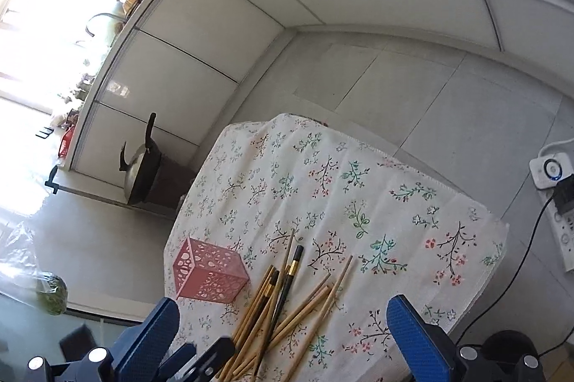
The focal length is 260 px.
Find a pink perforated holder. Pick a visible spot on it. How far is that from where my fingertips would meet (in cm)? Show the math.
Where the fingertips would meet: at (285, 299), depth ≈ 12.9 cm
Pink perforated holder: at (209, 272), depth ≈ 36.7 cm
Forward = object depth - fingertip depth = 36.7 - 12.9 = 23.8 cm
Right of the fingertips ≈ -11.1 cm
Down from the fingertips ≈ 2.8 cm
Total distance = √(forward² + right² + down²) = √(23.8² + (-11.1)² + 2.8²) = 26.4 cm
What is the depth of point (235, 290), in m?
0.42
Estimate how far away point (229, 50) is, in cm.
105.4
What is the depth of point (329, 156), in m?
0.35
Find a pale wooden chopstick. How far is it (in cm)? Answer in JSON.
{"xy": [326, 307], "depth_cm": 28.8}
